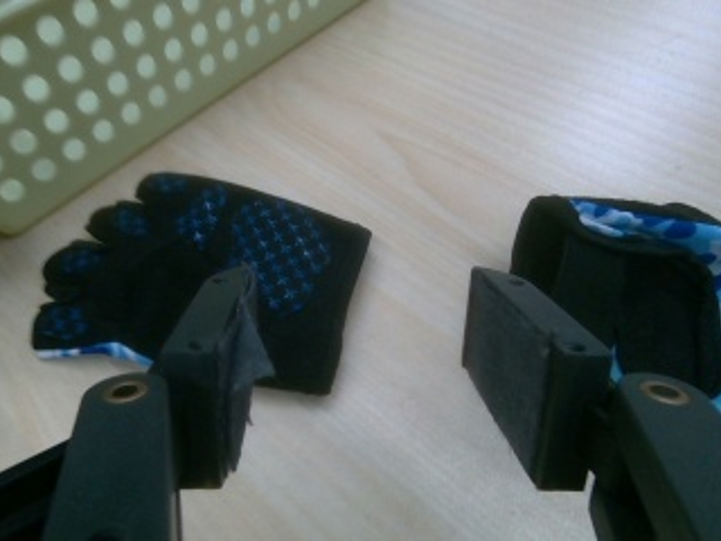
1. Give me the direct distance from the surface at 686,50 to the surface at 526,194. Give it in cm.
around 14.2cm
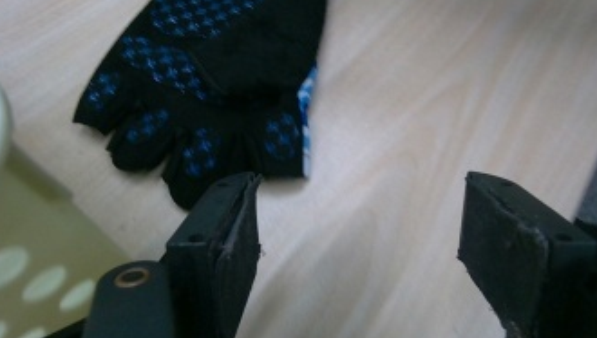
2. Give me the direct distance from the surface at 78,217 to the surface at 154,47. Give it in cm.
around 9.5cm
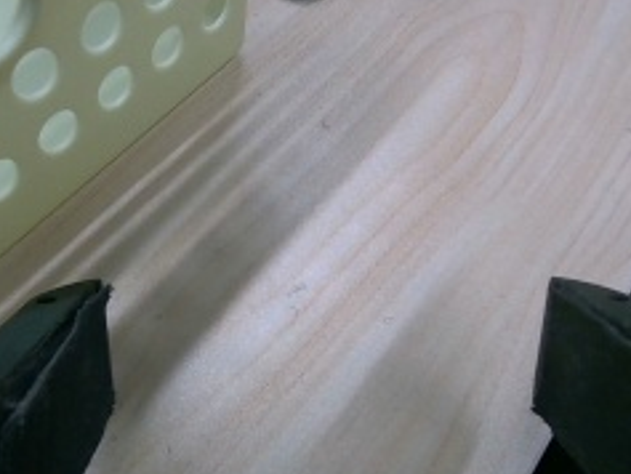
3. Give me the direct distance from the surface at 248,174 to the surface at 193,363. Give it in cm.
around 4.7cm
